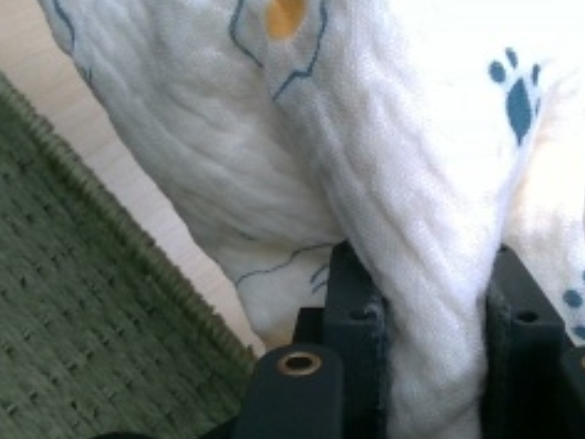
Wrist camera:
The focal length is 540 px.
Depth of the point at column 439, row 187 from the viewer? approx. 76 mm
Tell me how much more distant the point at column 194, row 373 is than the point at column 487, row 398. approx. 196 mm
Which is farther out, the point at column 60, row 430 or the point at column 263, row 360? the point at column 60, row 430
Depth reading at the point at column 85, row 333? approx. 274 mm
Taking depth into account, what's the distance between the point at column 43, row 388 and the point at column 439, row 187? approx. 244 mm
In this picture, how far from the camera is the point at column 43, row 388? approx. 263 mm
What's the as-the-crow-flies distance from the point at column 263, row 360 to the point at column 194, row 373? approx. 216 mm
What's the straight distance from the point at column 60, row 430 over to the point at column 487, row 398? approx. 233 mm
